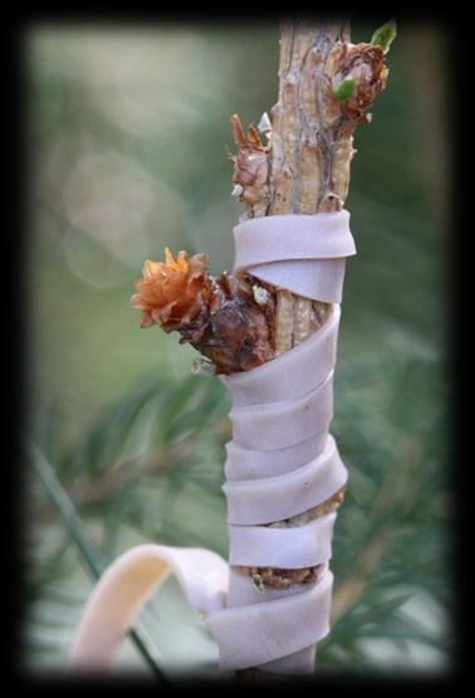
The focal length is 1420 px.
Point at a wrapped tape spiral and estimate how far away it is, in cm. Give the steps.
Pixel: (258, 479)
Edges: (224, 668), (333, 215)
Span in the image = sqrt((333 - 224)^2 + (668 - 215)^2) = 466 px
Real span: about 4.2 cm
Distance from the camera = focal length * real span / span in the image = 1420 * 4.2 / 466 = 12.8 cm
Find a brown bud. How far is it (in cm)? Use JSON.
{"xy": [363, 77], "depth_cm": 12.2}
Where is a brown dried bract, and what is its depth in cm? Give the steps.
Pixel: (205, 312)
Edges: (143, 271), (272, 356)
Span in the image = sqrt((272 - 143)^2 + (356 - 271)^2) = 154 px
Real span: about 1.4 cm
Distance from the camera = focal length * real span / span in the image = 1420 * 1.4 / 154 = 12.9 cm
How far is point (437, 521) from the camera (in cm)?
19.0
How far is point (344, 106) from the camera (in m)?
0.12
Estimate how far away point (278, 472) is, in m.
0.13
